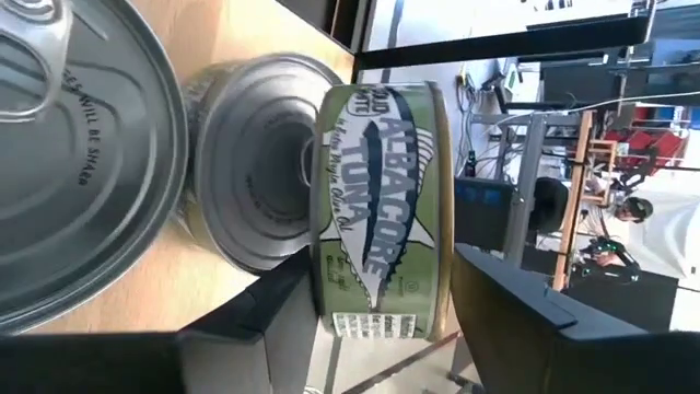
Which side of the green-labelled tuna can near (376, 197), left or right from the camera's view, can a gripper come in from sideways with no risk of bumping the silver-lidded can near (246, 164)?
right
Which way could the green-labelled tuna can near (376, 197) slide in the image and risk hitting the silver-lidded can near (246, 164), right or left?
left
